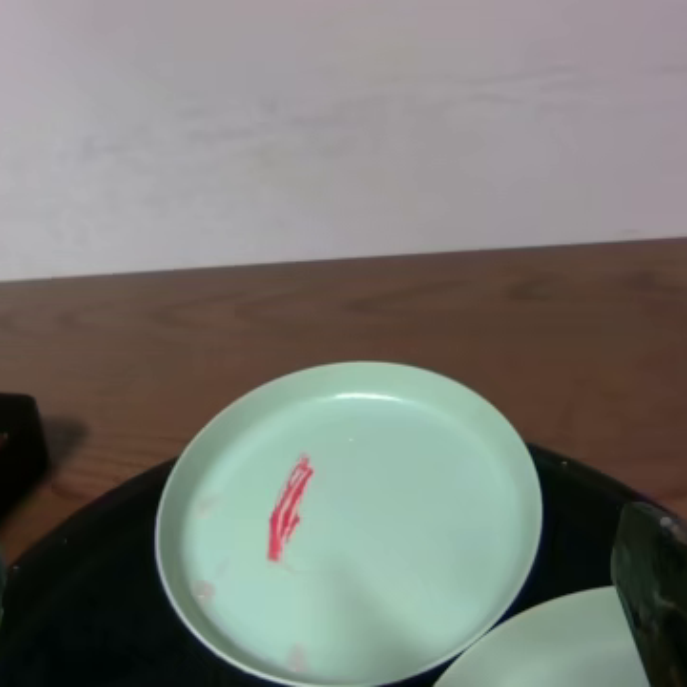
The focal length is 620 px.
Q: How far should the fingers shift up or down, in the wrist frame, to be in line with the white plate at (x=340, y=584)? Answer in a sentence.
A: In tool coordinates, the vertical delta from the gripper's pointing axis to the white plate at (x=340, y=584) is 14.7 cm down.
Q: what's the side-to-side gap from the fingers to the white plate at (x=340, y=584)
Answer in a sentence.
A: The lateral move that lines the hand up with the white plate at (x=340, y=584) is 2.2 cm to the right.
Q: How far is the white plate at (x=340, y=584) in front of your fingers, counting only the direction they point? Answer in a sentence.
A: The along-axis distance from the fingertips to the white plate at (x=340, y=584) works out to 13.9 cm.
